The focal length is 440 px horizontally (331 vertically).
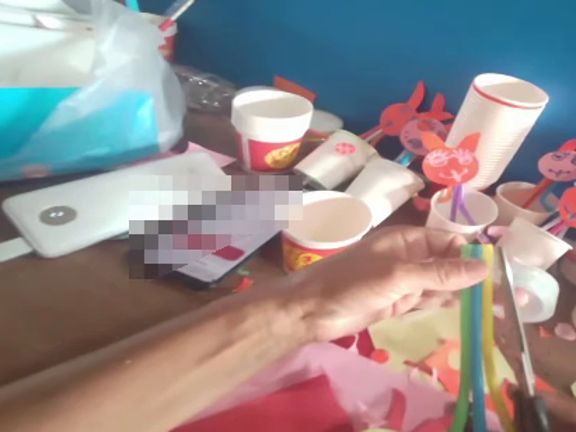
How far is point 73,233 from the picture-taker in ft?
1.45

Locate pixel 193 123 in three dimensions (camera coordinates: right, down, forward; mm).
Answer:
(-113, -157, 624)

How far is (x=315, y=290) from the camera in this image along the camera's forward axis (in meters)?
0.25

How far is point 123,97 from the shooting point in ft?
1.54

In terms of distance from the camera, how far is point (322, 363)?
0.38 m

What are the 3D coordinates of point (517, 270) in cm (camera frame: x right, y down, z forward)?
(13.1, 4.8, 25.1)

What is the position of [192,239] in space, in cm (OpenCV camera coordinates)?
(-7.0, 2.1, 43.7)

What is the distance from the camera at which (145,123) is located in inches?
19.81

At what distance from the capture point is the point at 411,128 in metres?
0.46

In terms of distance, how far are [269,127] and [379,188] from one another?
0.469ft

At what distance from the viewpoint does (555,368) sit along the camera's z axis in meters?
0.36

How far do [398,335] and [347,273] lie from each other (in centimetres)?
18.6

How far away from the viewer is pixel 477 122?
36.3 cm

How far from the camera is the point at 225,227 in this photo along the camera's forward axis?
44.4 cm
